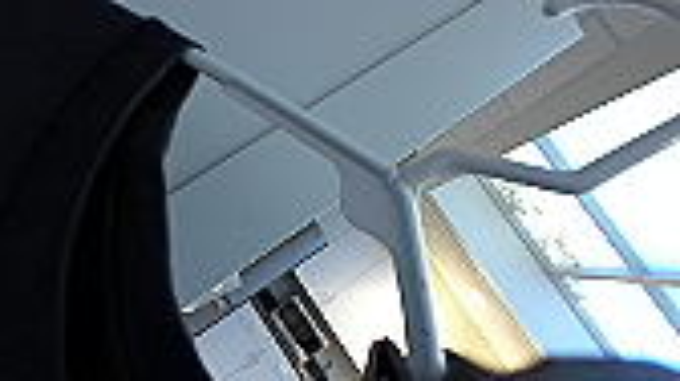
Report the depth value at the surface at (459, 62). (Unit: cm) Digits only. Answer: 36.8
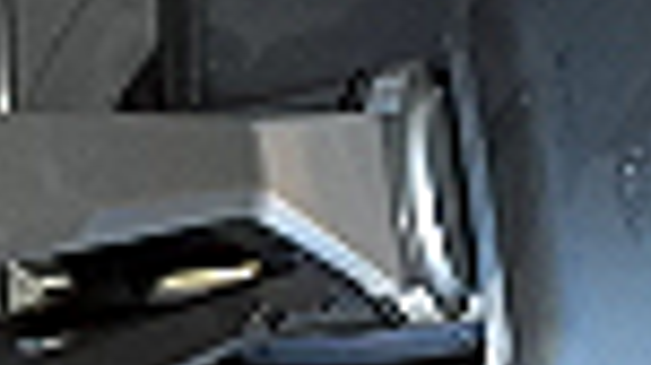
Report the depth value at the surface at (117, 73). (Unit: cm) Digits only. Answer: 50.3
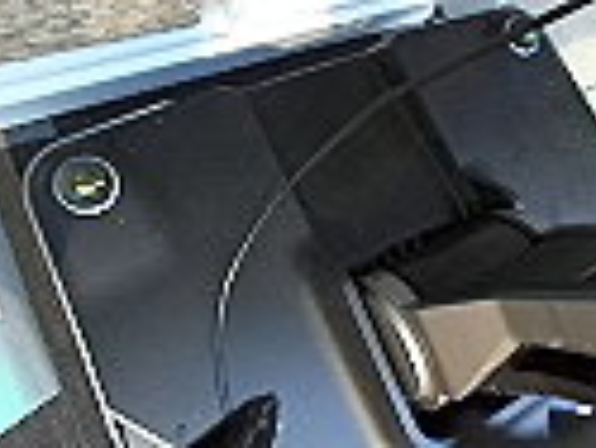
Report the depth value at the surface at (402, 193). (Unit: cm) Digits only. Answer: 49.0
